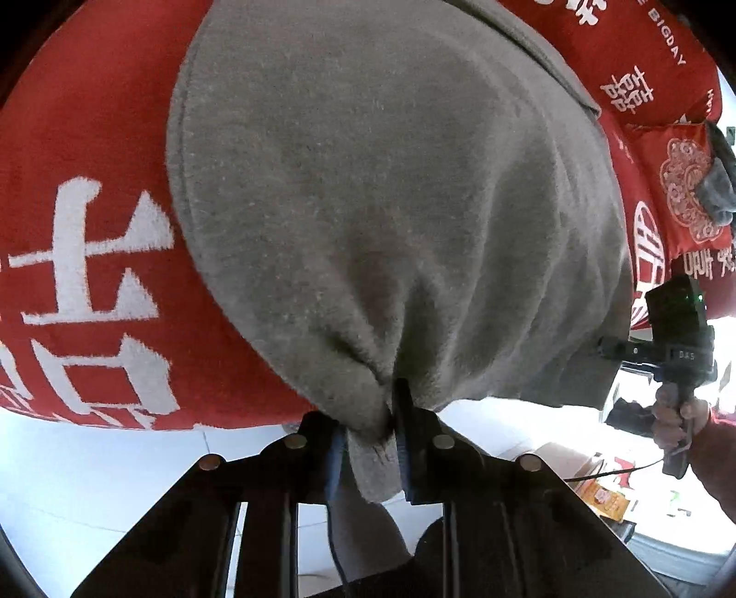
I'd like the distance from the camera to point (445, 457). No need to be exact. Spell it out.
Answer:
seven centimetres
How far off is point (476, 456) from whoever took this picture? No need to be exact. Spell it out.
Answer:
seven centimetres
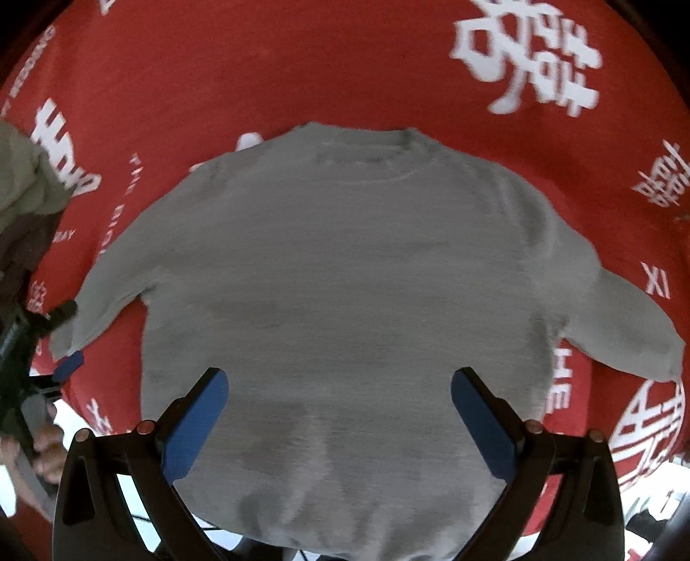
I'd like the distance from the camera to point (352, 104). No need to be exact. Spell it out.
Answer:
twenty-two centimetres
How far off is point (318, 487) from whoever took this picture? No need to be exact. Spell it out.
Answer:
sixteen centimetres
